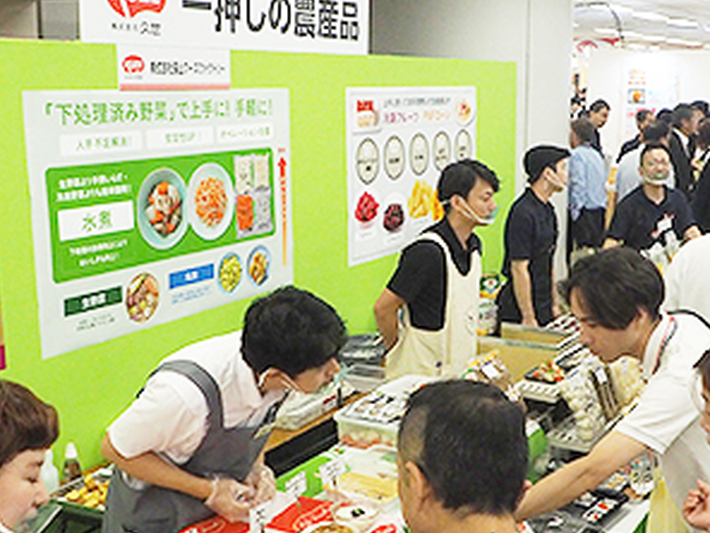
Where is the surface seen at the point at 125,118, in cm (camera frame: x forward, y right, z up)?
(405, -91, 59)

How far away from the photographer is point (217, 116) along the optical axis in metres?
4.54

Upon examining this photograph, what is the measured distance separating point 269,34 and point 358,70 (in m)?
0.87

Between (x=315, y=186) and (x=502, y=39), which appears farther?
(x=502, y=39)

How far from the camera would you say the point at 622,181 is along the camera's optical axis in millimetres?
8619

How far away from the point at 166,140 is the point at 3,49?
33.3 inches

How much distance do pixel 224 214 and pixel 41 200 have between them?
1056 mm

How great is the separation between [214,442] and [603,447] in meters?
1.12

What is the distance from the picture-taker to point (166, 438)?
109 inches

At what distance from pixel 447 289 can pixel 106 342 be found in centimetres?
147

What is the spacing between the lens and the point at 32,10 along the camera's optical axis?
4543mm

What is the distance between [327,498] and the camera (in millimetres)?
2982

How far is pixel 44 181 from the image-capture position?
12.3ft

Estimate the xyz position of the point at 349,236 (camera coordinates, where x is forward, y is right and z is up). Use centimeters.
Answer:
(559, -2, 17)

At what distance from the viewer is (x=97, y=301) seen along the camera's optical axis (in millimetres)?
4001

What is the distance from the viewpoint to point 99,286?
13.1 feet

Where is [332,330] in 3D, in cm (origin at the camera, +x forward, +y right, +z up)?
(265, -6, -17)

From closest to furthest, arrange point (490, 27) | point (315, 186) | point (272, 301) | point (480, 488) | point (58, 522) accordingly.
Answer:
point (480, 488)
point (272, 301)
point (58, 522)
point (315, 186)
point (490, 27)

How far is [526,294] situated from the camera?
17.9 ft

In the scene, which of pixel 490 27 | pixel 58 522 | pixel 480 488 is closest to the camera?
pixel 480 488

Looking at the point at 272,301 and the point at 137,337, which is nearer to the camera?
the point at 272,301

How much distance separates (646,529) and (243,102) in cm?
272

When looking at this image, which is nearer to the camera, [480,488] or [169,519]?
[480,488]
